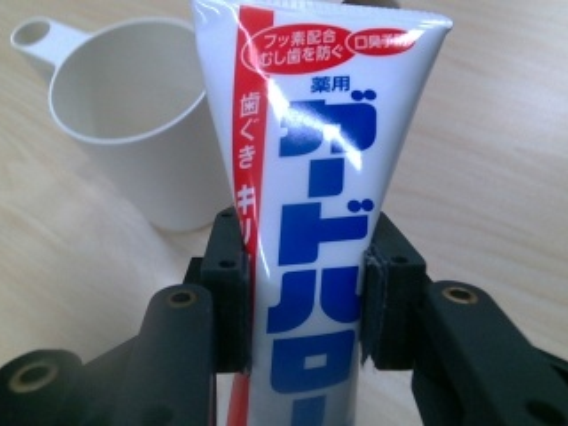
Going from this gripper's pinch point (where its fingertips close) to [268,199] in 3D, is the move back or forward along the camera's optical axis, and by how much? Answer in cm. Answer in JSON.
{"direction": "back", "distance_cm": 3.5}

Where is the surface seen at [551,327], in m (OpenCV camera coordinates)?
(0.135, 0.058, 0.201)

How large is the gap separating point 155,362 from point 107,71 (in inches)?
6.92

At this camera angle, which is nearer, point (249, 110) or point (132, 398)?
point (132, 398)

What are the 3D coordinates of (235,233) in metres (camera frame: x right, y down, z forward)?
(-0.011, 0.005, 0.089)

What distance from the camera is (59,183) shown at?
261 mm

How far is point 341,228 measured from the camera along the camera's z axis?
80mm

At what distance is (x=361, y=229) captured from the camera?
81 millimetres

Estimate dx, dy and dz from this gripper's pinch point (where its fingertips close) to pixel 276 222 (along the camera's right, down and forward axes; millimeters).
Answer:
(-4, -4, -34)

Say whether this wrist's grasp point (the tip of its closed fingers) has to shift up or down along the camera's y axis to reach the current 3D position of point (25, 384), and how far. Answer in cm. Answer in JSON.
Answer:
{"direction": "down", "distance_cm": 1.8}

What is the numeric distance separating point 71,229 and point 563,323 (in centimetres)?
28.6

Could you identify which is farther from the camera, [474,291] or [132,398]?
[474,291]

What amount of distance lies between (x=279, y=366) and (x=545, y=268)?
192 mm

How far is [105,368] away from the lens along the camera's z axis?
0.061 metres

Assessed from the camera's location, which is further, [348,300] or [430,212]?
[430,212]

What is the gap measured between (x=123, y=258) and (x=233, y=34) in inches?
7.58

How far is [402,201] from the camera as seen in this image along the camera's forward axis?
0.238m

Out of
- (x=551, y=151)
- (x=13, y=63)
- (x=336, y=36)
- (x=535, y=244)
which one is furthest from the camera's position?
(x=13, y=63)

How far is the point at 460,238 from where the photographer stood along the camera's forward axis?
0.225 metres

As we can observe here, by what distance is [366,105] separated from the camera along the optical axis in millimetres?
76

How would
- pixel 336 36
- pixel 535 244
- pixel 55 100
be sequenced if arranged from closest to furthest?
pixel 336 36, pixel 55 100, pixel 535 244

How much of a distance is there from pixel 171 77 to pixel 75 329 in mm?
152

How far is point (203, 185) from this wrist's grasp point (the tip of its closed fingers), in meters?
0.097

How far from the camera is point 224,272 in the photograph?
0.244 feet

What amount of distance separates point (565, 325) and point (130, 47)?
25.8 cm

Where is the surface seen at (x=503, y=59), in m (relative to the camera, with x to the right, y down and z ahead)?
(0.156, -0.110, 0.283)

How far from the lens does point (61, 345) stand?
21.1 centimetres
